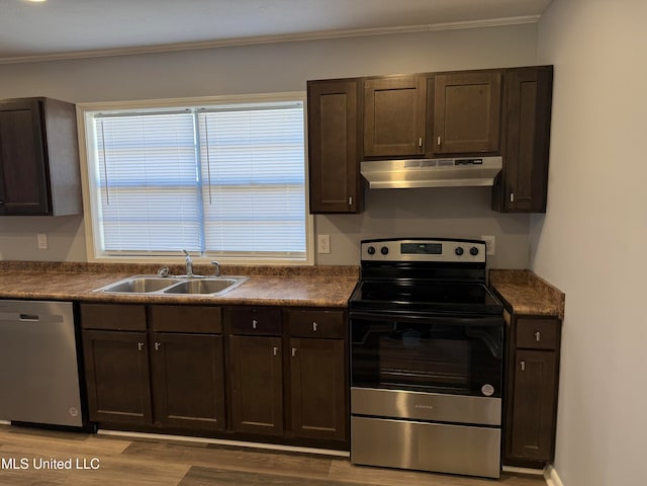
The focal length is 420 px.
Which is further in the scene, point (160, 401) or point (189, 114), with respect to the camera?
point (189, 114)

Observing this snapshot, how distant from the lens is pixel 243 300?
2328 mm

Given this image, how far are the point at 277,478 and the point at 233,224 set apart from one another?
5.50ft

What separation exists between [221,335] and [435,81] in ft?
6.15

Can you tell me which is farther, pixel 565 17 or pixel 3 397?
pixel 3 397

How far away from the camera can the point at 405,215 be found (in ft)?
9.05

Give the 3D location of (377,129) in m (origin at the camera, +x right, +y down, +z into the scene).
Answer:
(0.31, -0.66, 2.42)

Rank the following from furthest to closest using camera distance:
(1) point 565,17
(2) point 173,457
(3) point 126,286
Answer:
(3) point 126,286
(2) point 173,457
(1) point 565,17

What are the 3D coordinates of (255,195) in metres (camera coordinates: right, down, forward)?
(-0.49, -0.34, 3.00)

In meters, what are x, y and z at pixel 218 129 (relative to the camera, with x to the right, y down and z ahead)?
(-0.74, -0.81, 2.96)

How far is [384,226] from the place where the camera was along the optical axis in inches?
110

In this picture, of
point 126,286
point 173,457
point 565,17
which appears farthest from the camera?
point 126,286

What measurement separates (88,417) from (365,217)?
7.11ft

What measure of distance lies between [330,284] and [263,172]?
942 millimetres

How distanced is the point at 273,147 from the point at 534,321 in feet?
6.41

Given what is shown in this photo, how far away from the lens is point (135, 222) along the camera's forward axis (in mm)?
3176

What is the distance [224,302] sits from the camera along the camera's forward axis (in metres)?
2.34

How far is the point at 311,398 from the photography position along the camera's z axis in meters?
2.35

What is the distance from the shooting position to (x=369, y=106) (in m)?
2.41

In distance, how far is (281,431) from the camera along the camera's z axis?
2.41 metres

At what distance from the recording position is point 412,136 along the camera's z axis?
239cm

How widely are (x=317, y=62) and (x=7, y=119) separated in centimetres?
209

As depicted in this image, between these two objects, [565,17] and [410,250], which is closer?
[565,17]
